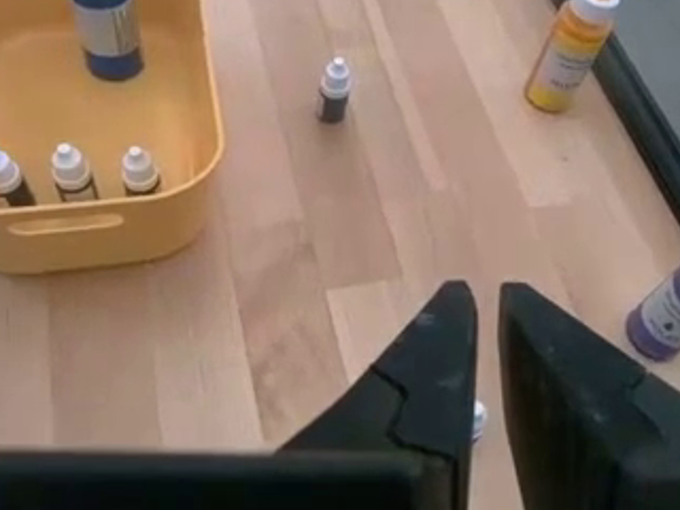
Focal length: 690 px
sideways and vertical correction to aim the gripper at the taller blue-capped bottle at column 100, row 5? left by 18.4 cm and up by 3.0 cm
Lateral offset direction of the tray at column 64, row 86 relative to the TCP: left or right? left
